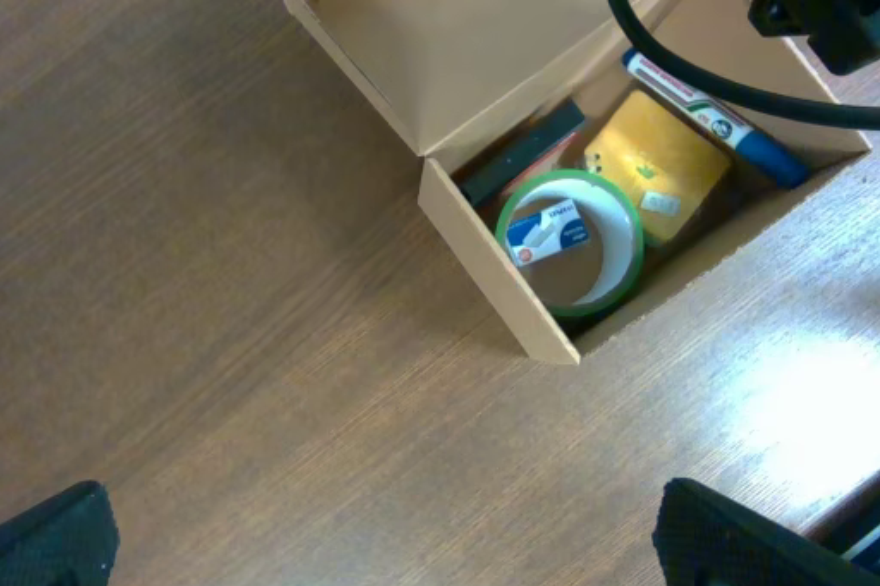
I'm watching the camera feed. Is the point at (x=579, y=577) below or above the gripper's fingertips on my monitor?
Below.

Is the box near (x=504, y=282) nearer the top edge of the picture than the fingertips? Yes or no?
Yes.

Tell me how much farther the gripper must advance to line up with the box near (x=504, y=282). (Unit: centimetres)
20.7

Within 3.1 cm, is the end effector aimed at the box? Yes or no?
No.

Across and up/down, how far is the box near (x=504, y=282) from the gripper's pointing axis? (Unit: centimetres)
6.0 right, 4.7 down

